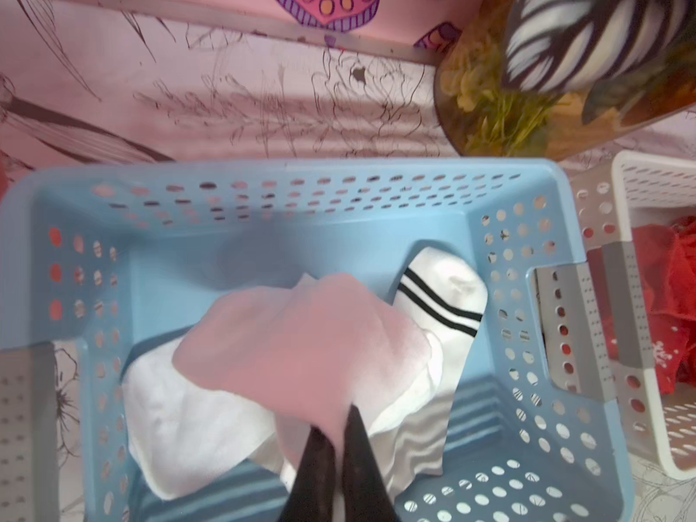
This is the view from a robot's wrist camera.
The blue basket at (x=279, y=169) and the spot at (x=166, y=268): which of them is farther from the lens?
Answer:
The spot at (x=166, y=268).
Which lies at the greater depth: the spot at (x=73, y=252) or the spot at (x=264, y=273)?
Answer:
The spot at (x=264, y=273).
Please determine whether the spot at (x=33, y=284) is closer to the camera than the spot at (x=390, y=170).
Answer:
Yes.
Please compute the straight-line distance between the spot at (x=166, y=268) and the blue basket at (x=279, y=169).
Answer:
11.1 cm.
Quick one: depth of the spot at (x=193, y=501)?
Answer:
18.0 cm.
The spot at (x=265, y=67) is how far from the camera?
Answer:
23.4 cm.
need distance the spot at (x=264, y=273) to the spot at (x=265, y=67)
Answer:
15.8 cm.
